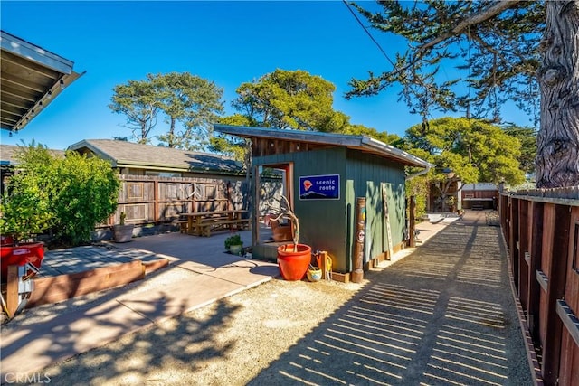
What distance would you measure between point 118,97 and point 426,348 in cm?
2796

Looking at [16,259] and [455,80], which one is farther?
[455,80]

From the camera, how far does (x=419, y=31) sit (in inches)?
240

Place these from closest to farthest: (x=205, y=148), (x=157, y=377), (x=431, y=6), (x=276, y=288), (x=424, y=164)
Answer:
1. (x=157, y=377)
2. (x=276, y=288)
3. (x=431, y=6)
4. (x=424, y=164)
5. (x=205, y=148)

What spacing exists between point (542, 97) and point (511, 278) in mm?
2997

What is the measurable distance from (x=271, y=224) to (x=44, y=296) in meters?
4.28

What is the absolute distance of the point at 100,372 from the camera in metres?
2.29

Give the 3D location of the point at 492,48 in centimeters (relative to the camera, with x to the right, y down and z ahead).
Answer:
(450, -321, 598)

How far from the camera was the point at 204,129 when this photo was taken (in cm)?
2642

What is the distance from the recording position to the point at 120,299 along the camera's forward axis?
377 cm

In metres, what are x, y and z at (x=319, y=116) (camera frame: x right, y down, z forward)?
(1.68, -4.26, 14.95)

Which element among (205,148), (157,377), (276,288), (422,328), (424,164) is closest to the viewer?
(157,377)

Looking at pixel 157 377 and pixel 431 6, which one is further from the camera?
pixel 431 6

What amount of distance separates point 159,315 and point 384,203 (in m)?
4.88

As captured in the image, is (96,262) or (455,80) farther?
(455,80)

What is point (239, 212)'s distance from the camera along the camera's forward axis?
10.8 meters

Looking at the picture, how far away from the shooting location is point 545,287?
2107 millimetres

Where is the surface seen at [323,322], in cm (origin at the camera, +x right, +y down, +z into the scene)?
(41, 157, 328)

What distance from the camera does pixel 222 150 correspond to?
17.2m

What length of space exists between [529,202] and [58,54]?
18.2 feet

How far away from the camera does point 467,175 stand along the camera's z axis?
17.3 metres

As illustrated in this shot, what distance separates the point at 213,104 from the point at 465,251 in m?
25.0

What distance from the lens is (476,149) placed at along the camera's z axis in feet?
61.0
